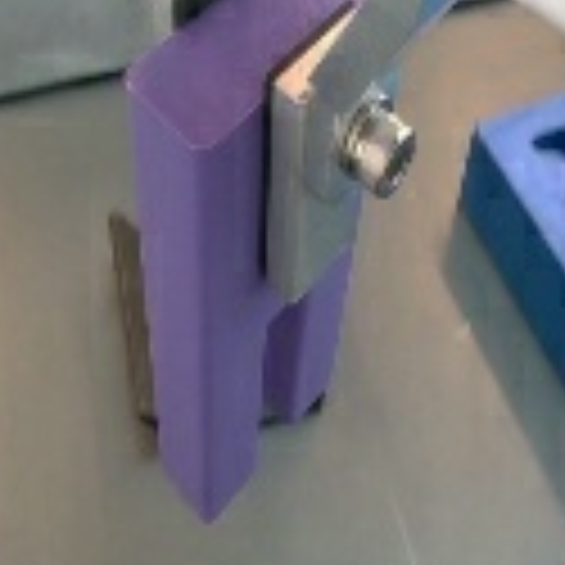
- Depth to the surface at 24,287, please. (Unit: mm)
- 460 mm
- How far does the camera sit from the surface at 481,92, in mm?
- 564 mm
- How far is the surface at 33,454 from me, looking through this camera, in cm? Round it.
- 40 cm
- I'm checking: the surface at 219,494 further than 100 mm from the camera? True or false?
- true
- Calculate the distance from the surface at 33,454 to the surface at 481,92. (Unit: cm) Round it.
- 39 cm
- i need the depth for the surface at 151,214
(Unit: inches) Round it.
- 5 in
